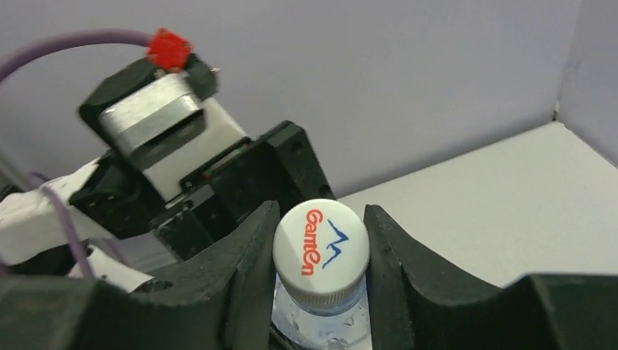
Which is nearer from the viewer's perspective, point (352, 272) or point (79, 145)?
point (352, 272)

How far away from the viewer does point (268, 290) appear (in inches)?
4.66

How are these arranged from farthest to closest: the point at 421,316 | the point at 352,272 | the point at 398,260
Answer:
1. the point at 352,272
2. the point at 398,260
3. the point at 421,316

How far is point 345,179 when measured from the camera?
84.4 centimetres

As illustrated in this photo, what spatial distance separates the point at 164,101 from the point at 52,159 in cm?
57.5

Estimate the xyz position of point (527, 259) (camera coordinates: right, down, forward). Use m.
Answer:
(0.380, 0.146, 0.675)

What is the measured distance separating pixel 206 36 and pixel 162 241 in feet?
1.466

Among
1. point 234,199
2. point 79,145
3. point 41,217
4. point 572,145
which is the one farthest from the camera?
point 572,145

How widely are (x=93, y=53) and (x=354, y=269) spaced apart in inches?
22.53

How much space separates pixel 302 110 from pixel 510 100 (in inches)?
18.06

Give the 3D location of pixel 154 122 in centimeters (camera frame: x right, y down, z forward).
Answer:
(-7.1, -2.5, 18.7)

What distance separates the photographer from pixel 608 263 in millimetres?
635

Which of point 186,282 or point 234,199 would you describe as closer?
point 186,282

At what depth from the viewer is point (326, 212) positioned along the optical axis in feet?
0.434

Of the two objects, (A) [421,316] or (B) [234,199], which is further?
(B) [234,199]

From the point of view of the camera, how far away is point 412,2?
622 mm

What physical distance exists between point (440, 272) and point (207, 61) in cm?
58.5

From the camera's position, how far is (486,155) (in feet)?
2.823

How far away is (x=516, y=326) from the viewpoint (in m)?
0.037

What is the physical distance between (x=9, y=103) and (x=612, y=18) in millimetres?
972

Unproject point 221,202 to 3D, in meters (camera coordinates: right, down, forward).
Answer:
(-0.049, 0.015, 0.228)

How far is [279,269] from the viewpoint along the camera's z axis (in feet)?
0.408

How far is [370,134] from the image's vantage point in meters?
0.782
